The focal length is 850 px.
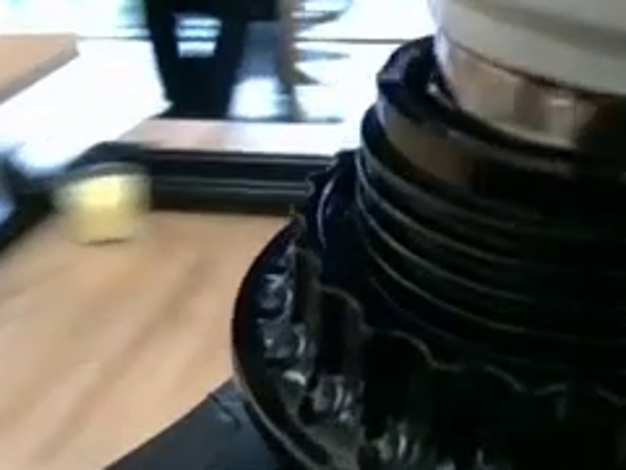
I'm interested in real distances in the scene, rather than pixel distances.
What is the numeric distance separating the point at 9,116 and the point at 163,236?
0.807ft

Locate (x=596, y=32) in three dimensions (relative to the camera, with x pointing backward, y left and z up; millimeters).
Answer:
(-55, -19, 14)

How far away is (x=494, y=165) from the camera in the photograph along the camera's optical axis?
0.06 metres

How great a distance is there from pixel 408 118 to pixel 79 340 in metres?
0.50

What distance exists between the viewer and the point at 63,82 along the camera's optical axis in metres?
0.88

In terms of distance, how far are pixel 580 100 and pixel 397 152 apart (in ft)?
0.05

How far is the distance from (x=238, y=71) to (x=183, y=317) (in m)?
2.01

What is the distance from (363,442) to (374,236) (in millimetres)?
17

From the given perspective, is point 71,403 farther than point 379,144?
Yes

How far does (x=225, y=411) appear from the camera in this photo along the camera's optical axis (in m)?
0.08

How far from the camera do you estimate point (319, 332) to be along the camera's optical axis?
71mm

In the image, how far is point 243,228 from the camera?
65.2 centimetres

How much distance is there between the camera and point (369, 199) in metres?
0.07

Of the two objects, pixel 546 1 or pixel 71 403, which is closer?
pixel 546 1

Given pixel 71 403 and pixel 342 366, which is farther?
pixel 71 403

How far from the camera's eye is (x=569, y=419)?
0.06 metres

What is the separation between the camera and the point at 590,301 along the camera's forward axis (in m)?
0.06

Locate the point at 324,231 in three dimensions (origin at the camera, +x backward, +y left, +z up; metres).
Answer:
(-0.075, -0.001, 0.000)

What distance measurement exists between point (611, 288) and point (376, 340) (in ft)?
0.06

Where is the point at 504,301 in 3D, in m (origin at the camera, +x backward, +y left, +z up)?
(-0.064, -0.015, -0.005)

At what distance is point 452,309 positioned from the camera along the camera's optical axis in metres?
0.07
